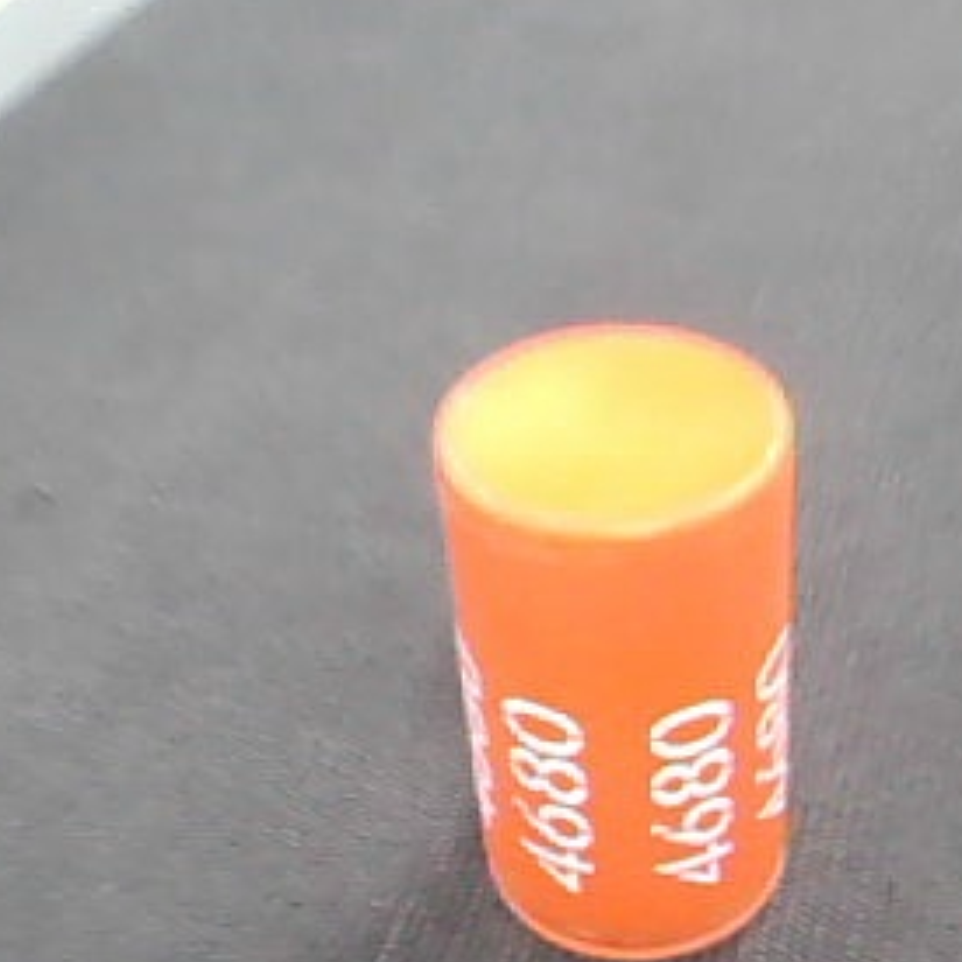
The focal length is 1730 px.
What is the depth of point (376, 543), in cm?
30.4
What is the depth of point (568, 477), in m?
0.213
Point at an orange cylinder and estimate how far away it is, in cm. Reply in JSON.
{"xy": [617, 460], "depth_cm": 22.1}
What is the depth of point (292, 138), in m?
0.436
